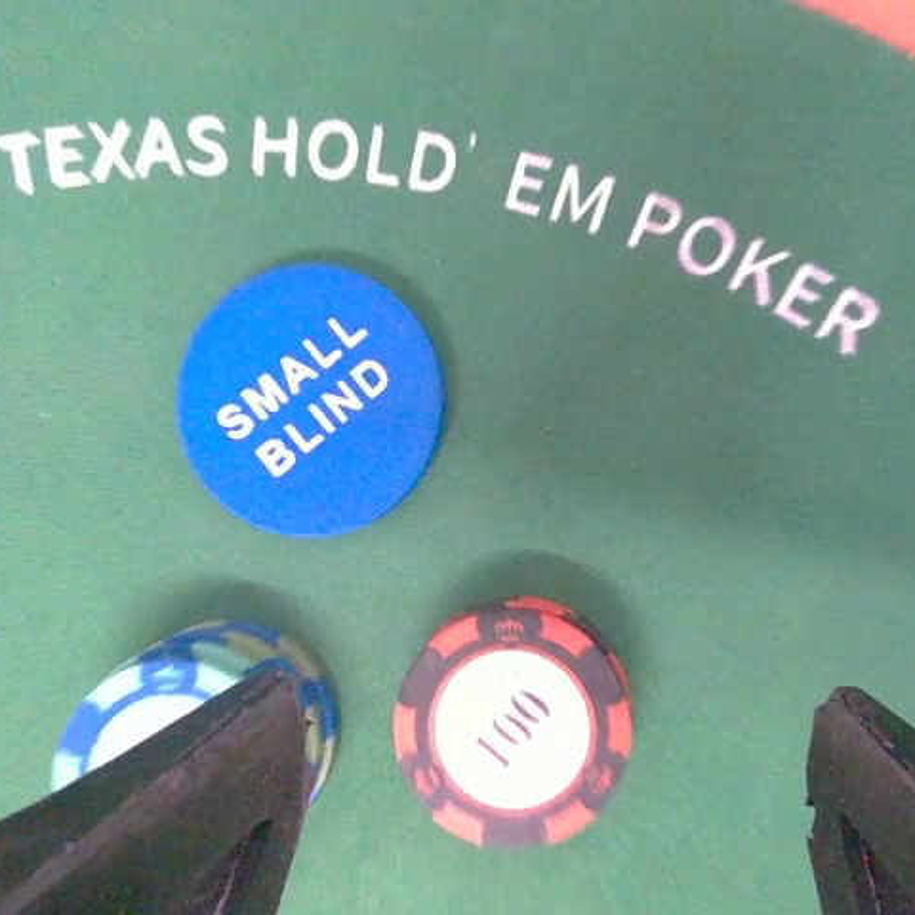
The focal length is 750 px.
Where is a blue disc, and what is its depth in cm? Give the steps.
Location: (311, 391)
Edges: (216, 496), (405, 307)
Size in the image = √((405 - 216)² + (496 - 307)²) = 267 px
True size ≈ 4.8 cm
Depth = focal length · true size / size in the image = 750 · 4.8 / 267 = 13.5 cm
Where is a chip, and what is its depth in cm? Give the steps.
Location: (513, 704)
Edges: (512, 599), (512, 845)
Size in the image = 845 - 599 = 246 px
True size ≈ 4.1 cm
Depth = focal length · true size / size in the image = 750 · 4.1 / 246 = 12.5 cm
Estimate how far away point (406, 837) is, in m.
0.135
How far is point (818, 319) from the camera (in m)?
0.133
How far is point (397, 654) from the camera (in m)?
0.135
